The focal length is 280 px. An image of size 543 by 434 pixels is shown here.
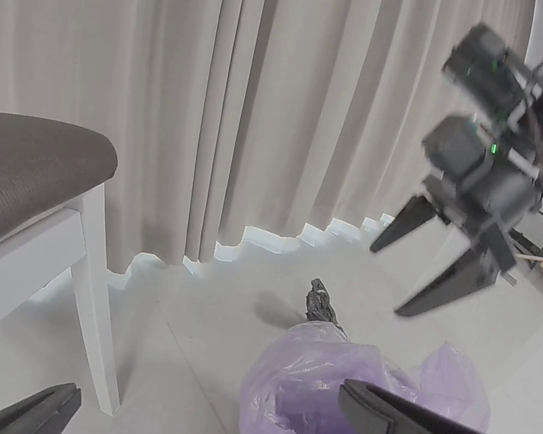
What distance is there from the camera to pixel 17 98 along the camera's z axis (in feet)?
1.042

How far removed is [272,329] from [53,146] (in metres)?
0.621

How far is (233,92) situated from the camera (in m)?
0.558

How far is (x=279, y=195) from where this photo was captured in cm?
92.8

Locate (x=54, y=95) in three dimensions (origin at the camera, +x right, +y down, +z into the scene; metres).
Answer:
(-0.375, -0.237, 0.396)

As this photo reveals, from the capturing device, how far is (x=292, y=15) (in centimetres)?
59.2

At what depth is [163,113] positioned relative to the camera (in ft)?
1.758

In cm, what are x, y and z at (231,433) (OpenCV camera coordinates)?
(-5.1, 37.3, 40.4)

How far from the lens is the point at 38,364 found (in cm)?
35.8

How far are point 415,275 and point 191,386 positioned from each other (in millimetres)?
1008

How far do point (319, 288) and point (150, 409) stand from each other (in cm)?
45.5

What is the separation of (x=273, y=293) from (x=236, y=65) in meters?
0.569

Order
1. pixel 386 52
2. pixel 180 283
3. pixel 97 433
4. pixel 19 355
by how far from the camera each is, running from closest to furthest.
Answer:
pixel 97 433 < pixel 19 355 < pixel 180 283 < pixel 386 52

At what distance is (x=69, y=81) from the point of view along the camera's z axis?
1.387ft

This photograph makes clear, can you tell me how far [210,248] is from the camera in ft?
2.401

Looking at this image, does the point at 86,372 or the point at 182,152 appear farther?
the point at 182,152

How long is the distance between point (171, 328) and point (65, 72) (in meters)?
0.569

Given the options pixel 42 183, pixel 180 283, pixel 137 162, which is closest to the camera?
pixel 42 183

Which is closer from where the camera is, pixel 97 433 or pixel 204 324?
pixel 97 433

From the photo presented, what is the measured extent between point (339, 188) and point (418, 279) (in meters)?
0.505

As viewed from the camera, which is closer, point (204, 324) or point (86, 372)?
point (86, 372)

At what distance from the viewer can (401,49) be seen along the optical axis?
35.96 inches

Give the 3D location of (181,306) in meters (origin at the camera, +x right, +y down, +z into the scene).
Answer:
(-0.207, 0.212, 0.620)
